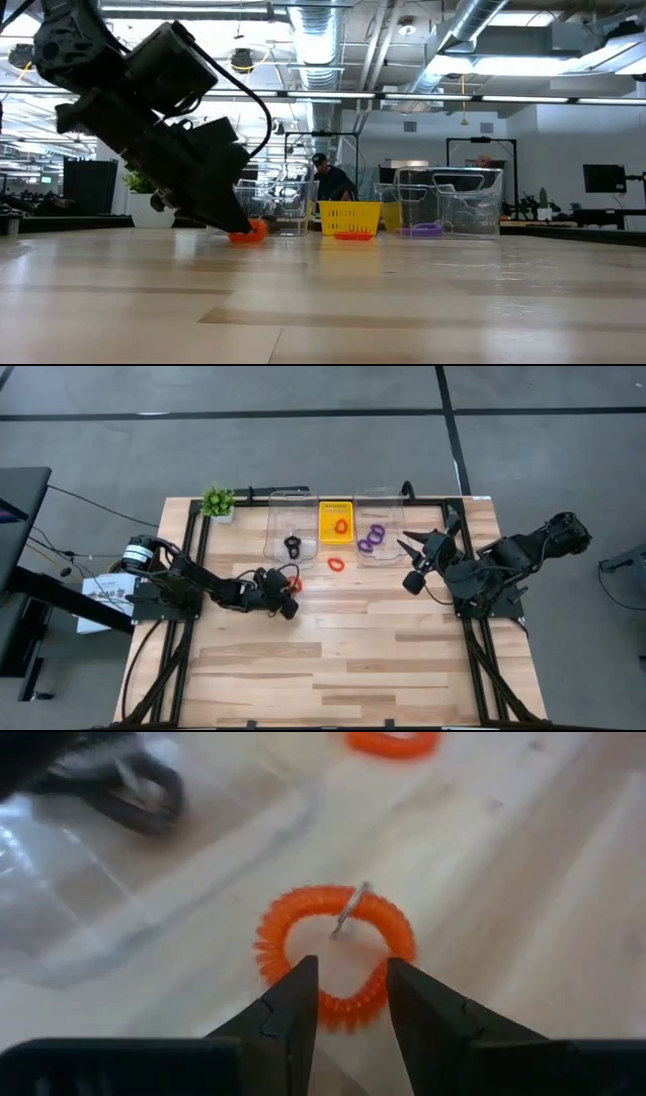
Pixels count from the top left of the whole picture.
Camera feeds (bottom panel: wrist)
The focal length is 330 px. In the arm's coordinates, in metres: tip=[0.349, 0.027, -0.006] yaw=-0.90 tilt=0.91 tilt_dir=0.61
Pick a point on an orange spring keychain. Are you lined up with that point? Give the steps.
Orange spring keychain: at (333, 950)
Spot straight below the gripper: (353, 977)
Error right in the picture ≈ -0.008 m
Error up in the picture ≈ 0.010 m
Picture right, in the arm's axes = (cos(yaw), sin(yaw)) = (cos(-0.90), sin(-0.90)) = (0.622, -0.783)
Picture up, in the arm's axes = (-sin(yaw), cos(yaw)) = (0.783, 0.622)
Move = error right * picture right + error up * picture up = -0.008 * (0.622, -0.783) + 0.010 * (0.783, 0.622) = (0.003, 0.012) m
Target = tip + move = (0.349, 0.027) + (0.003, 0.012) = (0.352, 0.039) m
Length of the move = sqrt(0.003^2 + 0.012^2) = 0.012 m
Lined up (within 0.02 m)? 0.012 < 0.02, so yes
